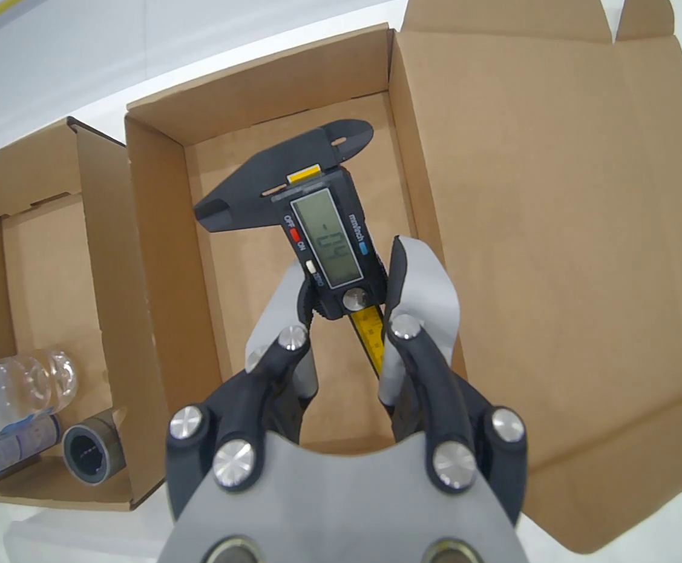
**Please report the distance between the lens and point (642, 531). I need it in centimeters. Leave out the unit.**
22.3

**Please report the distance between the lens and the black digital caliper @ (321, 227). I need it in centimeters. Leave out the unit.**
10.9

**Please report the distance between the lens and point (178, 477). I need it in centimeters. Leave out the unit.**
6.2

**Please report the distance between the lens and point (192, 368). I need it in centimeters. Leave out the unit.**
24.6

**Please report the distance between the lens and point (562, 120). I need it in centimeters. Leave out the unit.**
19.2

